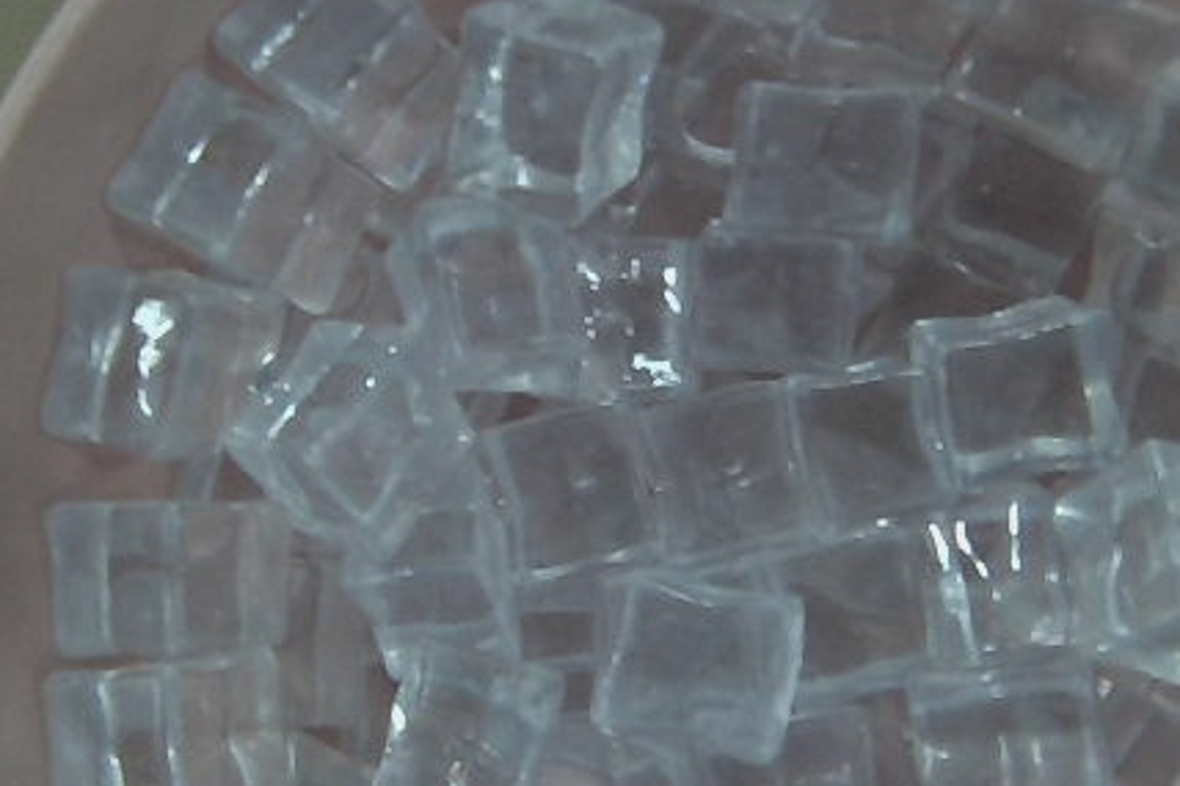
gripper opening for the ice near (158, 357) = 2.5 cm
